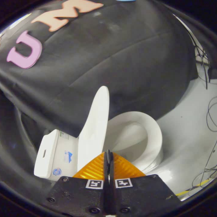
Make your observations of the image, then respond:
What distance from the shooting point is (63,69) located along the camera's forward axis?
1.309ft

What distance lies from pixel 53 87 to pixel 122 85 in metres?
0.360

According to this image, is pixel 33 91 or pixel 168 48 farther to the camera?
pixel 33 91

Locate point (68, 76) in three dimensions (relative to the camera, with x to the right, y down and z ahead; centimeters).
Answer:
(-19.8, -18.2, 42.0)

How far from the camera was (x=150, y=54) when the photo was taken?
357 mm

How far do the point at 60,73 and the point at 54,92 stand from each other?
12.9 centimetres

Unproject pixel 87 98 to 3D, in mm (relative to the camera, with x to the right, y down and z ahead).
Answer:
(-111, -59, 499)

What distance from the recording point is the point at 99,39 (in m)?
0.322

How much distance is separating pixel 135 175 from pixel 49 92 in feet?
1.847

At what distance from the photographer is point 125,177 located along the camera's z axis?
72 mm

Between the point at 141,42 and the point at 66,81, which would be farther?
the point at 66,81

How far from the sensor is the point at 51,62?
14.43 inches

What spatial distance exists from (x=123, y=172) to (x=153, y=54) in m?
0.505

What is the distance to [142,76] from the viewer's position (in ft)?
1.403

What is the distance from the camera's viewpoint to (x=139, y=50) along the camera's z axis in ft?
1.140

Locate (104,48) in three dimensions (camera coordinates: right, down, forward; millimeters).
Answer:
(-19, -306, 347)

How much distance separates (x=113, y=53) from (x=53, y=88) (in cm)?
36.5

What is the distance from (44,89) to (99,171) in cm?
54.8

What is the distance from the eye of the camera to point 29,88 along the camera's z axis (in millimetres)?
434

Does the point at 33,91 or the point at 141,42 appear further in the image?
the point at 33,91

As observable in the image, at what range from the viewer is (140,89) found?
1.543 feet
